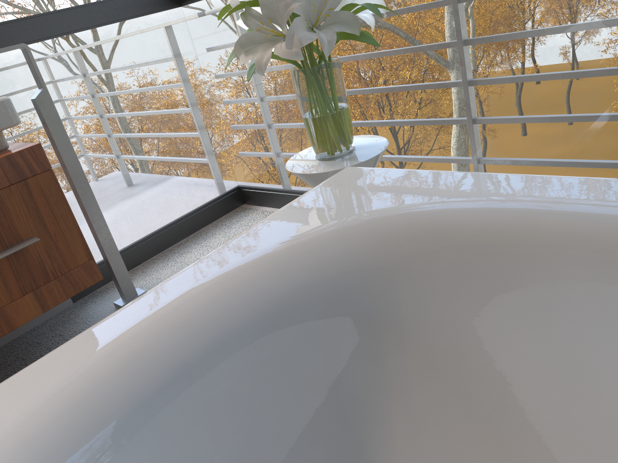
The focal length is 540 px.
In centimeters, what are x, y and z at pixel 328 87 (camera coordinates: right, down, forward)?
(5, -37, 141)

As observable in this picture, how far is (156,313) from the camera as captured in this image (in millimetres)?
892

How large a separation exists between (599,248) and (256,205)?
2.06 m

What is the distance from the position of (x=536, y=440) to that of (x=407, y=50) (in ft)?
16.6

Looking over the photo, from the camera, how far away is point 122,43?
14.8 feet

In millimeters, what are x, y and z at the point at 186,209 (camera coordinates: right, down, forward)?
(-1711, -232, 7455)

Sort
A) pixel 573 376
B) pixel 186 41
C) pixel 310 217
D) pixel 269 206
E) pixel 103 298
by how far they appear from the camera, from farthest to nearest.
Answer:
pixel 186 41 → pixel 269 206 → pixel 103 298 → pixel 310 217 → pixel 573 376

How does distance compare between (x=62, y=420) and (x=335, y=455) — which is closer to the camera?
(x=62, y=420)

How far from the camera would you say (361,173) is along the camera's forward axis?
1.27m

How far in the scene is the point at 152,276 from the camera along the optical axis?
227 centimetres

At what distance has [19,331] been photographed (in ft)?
6.79

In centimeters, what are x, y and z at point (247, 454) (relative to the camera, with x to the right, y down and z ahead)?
(-10, 38, 88)

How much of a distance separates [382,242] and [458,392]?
30 cm

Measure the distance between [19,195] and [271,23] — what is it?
0.90 meters

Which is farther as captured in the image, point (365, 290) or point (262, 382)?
point (365, 290)

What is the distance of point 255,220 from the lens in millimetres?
2551

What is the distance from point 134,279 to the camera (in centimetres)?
228

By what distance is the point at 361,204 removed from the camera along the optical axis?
110 centimetres

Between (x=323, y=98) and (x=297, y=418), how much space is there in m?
0.83

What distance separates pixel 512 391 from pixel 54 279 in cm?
138

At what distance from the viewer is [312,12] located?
1.33 metres

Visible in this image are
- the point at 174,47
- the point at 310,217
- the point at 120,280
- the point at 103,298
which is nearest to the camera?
the point at 310,217

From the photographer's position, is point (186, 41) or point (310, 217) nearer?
point (310, 217)
